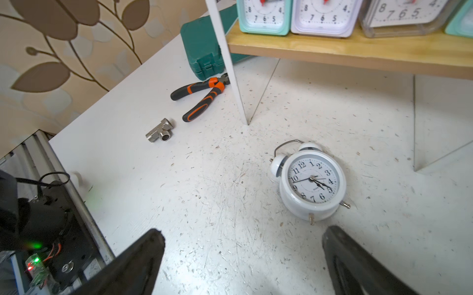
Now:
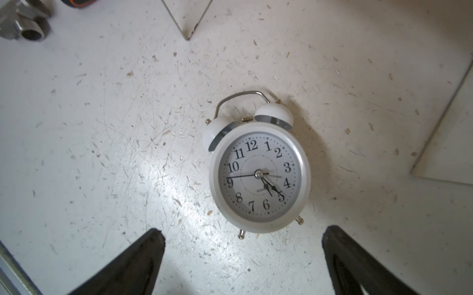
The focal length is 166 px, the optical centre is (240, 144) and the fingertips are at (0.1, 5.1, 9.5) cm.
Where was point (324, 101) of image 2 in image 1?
[336, 139]
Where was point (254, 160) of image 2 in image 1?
[306, 172]
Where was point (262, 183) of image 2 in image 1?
[315, 184]
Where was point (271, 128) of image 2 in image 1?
[310, 151]
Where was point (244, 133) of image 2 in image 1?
[295, 157]
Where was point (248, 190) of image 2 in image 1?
[308, 190]
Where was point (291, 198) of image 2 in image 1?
[336, 189]
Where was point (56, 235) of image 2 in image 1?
[169, 262]
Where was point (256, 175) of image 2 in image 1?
[310, 179]
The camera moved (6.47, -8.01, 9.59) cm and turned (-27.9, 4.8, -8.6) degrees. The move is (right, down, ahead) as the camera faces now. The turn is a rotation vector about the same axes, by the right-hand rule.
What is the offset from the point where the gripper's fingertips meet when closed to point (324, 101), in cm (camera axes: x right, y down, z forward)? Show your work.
Match in image 1: (336, 139)
Lens distortion: small, but non-square pixels can throw off triangulation
Depth ≈ 17.7 cm
Right of the camera ≈ 9.0 cm
Down from the camera ≈ -4.3 cm
Offset = (right, down, depth) - fingertips = (9.0, -4.3, 17.7) - (0.1, 5.1, 9.5) = (8.9, -9.4, 8.2) cm
Would the fingertips close on that exact spot? no
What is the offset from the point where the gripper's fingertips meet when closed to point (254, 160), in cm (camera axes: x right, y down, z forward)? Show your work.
Match in image 1: (306, 172)
Lens distortion: small
With the camera's turn undone = (306, 172) rotated by (27.9, -4.8, 8.6) degrees = (293, 98)
Parallax in y = 98 - 160 = -62 px
Pixels from centre = 98 - 144 = -46 px
Depth = (focal length · move down - pixels from centre · move ahead) / parallax = (166 · (-8.01) - (-46) · 9.59) / (-62) = (-1329.66 - (-441.14)) / (-62) = -888.52 / (-62) = 14.3 cm
Right of the camera = (x - centre x) · depth / focal length = (254 - 240) · 14.3 / 166 = 1.2 cm
Down from the camera = (y - centre y) · depth / focal length = (160 - 144) · 14.3 / 166 = 1.4 cm
Offset = (right, down, depth) - fingertips = (1.2, 1.4, 14.3) - (0.1, 5.1, 9.5) = (1.1, -3.7, 4.8) cm
Would the fingertips close on that exact spot? no
